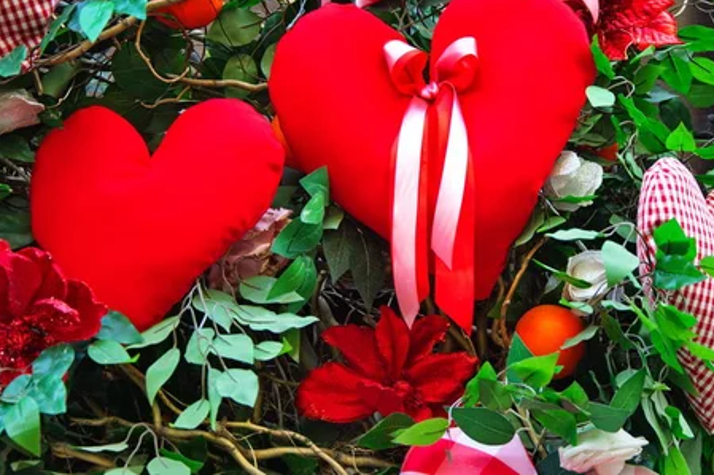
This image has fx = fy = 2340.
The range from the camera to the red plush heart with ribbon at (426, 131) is nine feet.
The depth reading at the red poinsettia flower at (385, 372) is nine feet.
